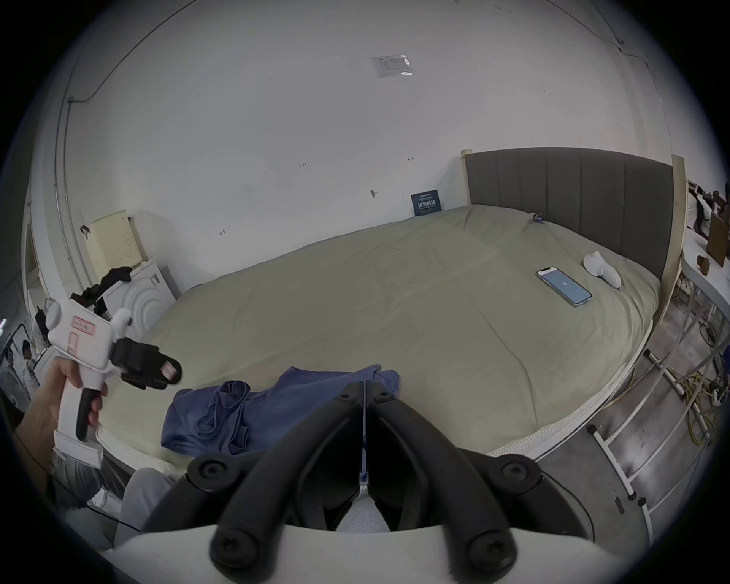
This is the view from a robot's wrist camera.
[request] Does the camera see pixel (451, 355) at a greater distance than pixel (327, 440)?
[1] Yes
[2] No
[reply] 1
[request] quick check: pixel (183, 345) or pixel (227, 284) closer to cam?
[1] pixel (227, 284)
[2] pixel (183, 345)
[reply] 2
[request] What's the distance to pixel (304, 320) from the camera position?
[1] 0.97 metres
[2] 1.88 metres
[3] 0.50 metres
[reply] 3
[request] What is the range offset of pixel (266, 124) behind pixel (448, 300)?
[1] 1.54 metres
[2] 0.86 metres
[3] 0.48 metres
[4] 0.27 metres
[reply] 3
